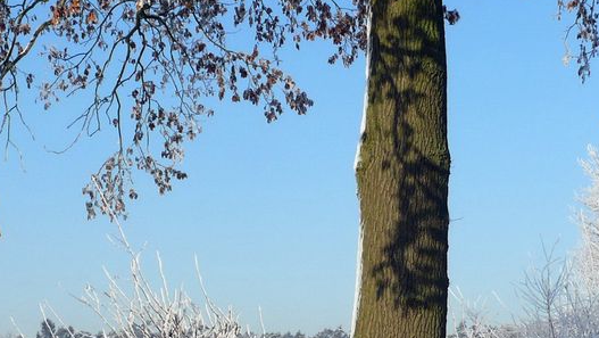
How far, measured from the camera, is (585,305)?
19562 mm

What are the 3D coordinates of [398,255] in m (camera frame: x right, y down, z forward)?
(0.76, 0.66, 7.19)

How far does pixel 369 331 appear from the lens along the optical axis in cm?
714

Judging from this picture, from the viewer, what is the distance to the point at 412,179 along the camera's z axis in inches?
287

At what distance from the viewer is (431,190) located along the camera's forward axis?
288 inches

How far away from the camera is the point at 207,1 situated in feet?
36.4

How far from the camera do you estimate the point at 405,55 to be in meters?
7.58

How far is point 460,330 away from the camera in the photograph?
1217 centimetres

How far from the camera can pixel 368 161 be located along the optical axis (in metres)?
7.45

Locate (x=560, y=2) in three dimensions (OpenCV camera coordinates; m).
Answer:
(2.81, -1.77, 10.19)

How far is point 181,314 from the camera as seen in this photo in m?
5.58
